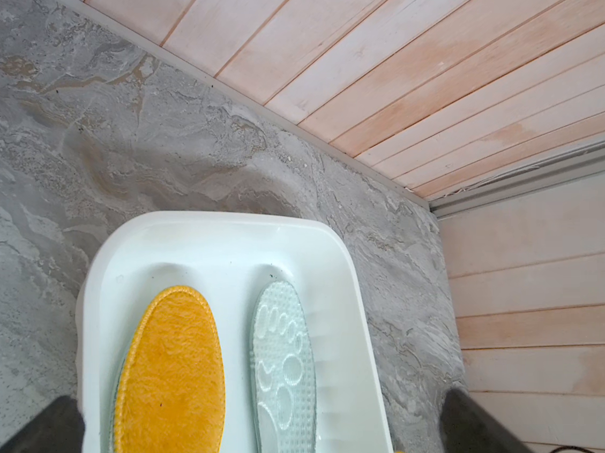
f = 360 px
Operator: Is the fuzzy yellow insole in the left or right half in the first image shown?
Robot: Left
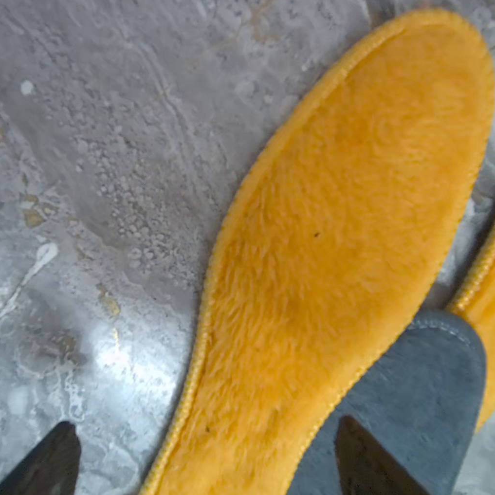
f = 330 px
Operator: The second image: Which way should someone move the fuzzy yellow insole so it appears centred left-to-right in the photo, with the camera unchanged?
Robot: Left
